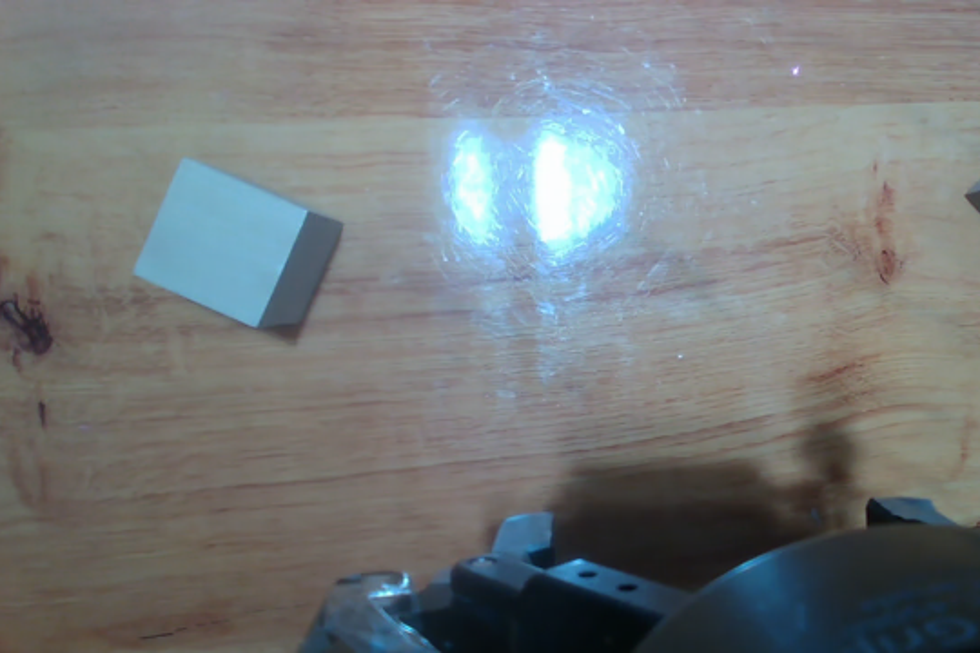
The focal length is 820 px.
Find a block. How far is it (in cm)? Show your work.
Pixel: (236, 251)
Endpoints: (159, 215), (319, 284)
Apparent size = √((319 − 159)² + (284 − 215)²) = 174 px
Actual size ≈ 8.0 cm
Distance from the camera = focal length × actual size / apparent size = 820 × 8.0 / 174 = 37.7 cm
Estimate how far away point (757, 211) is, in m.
0.424
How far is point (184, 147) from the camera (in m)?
0.424
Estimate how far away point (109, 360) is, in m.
0.427
